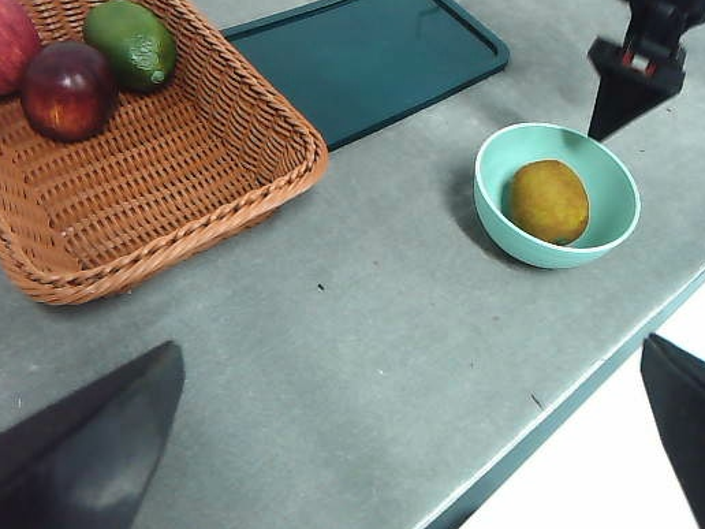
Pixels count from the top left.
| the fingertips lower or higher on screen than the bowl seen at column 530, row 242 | Lower |
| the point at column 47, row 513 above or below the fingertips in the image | Below |
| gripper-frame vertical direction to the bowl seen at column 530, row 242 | Down |
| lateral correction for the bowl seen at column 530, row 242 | Right |
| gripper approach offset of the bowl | 11.0 inches |
